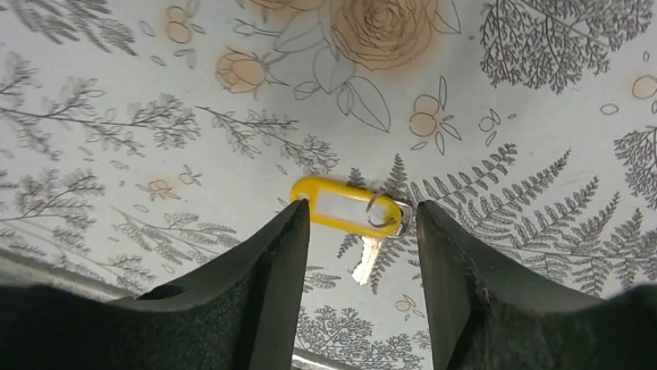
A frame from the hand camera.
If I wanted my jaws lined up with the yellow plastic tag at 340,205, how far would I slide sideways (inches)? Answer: left by 0.4 inches
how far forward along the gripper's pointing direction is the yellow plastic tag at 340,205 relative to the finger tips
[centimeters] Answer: 2.5 centimeters
